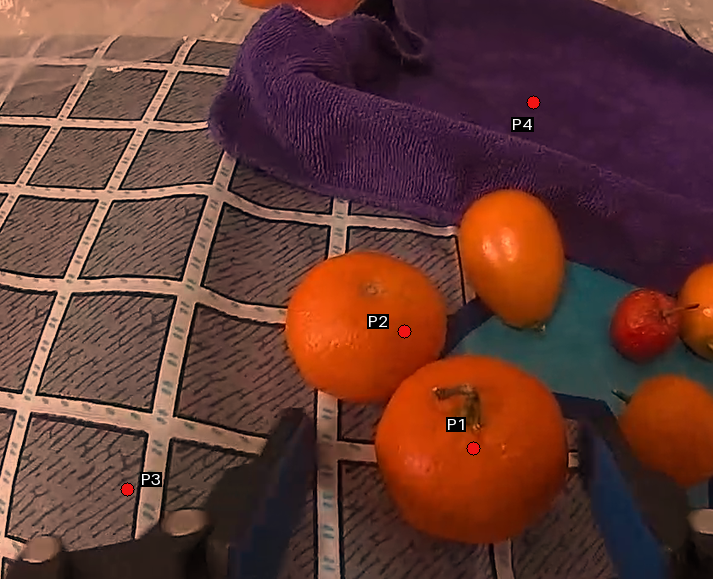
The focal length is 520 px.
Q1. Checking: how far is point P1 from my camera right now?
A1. About 94 millimeters

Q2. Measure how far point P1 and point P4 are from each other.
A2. About 193 millimeters

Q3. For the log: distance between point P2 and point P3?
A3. About 77 millimeters

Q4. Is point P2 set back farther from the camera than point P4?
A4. No

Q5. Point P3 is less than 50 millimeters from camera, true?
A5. No

